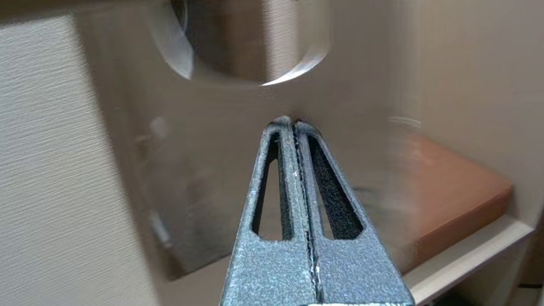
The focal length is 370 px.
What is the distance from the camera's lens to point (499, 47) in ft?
2.38

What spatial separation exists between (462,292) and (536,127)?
0.53 meters

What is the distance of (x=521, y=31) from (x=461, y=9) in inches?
5.03

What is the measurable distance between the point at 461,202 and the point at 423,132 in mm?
269

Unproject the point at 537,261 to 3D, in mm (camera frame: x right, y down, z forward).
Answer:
(764, 314, 1093)

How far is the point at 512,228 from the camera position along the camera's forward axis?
0.80 metres

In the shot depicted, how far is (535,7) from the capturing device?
25.70 inches

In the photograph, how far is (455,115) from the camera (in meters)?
0.86

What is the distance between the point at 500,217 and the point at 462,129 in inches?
8.21

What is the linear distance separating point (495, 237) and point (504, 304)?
0.27 m

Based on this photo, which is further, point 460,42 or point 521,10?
point 460,42

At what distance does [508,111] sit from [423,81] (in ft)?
0.68

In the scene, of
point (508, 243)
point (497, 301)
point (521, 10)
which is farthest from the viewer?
point (497, 301)

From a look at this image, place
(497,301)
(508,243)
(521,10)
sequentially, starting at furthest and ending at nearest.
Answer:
1. (497,301)
2. (508,243)
3. (521,10)

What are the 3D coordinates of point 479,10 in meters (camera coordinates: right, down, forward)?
(0.409, -0.281, 0.732)

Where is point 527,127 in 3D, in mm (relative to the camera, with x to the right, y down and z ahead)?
(499, -49, 735)

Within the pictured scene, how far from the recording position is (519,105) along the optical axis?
73.3 centimetres

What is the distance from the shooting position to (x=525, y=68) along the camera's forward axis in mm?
699

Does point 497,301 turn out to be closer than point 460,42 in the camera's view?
No

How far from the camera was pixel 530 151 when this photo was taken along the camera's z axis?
0.74 meters

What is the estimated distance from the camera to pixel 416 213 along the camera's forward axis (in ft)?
2.37

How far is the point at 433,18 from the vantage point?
82.3 centimetres
